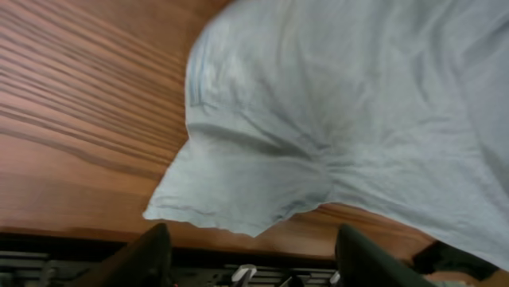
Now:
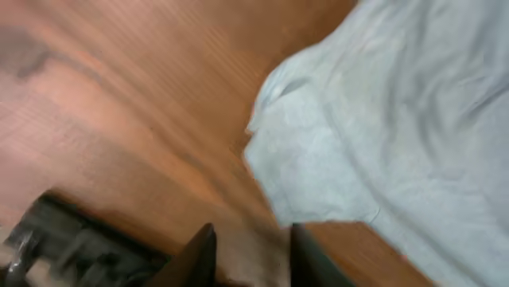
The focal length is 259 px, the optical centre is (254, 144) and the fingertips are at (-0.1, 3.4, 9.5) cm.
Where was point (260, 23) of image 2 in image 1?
out of view
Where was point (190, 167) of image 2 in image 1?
[134, 177]
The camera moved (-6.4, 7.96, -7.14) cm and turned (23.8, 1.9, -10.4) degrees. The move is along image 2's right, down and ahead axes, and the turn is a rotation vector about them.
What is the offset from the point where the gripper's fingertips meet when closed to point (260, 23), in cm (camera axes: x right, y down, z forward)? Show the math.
Same point in image 1: out of view, so can't triangulate
Depth by eye ≈ 25.5 cm
Right of the camera = (x - centre x) × depth / focal length = (260 - 254) × 25.5 / 259 = 0.6 cm
Down from the camera = (y - centre y) × depth / focal length = (23 - 144) × 25.5 / 259 = -11.9 cm
From the fingertips = (right, down, depth) - fingertips = (0.6, -11.9, 25.5) - (-0.1, 3.4, 9.5) = (0.7, -15.3, 16.0) cm
Between the fingers? no
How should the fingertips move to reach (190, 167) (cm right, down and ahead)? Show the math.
Same point in image 1: (134, 177)
Lens distortion: small
Without the rotation = (134, 177) rotated by (-23.8, -1.9, 10.4) degrees = (91, 272)
Shift in y = 272 - 167 = 105 px
Pixels from centre = 272 - 144 = 128 px
Depth = (focal length × move down - pixels from centre × move ahead) / shift = (259 × 7.96 - 128 × (-7.14)) / 105 = (2061.64 - (-913.92)) / 105 = 2975.56 / 105 = 28.3 cm
Right of the camera = (x - centre x) × depth / focal length = (190 - 254) × 28.3 / 259 = -7.0 cm
Down from the camera = (y - centre y) × depth / focal length = (167 - 144) × 28.3 / 259 = 2.5 cm
From the fingertips = (right, down, depth) - fingertips = (-7.0, 2.5, 28.3) - (-0.1, 3.4, 9.5) = (-6.9, -0.9, 18.8) cm
Between the fingers? no
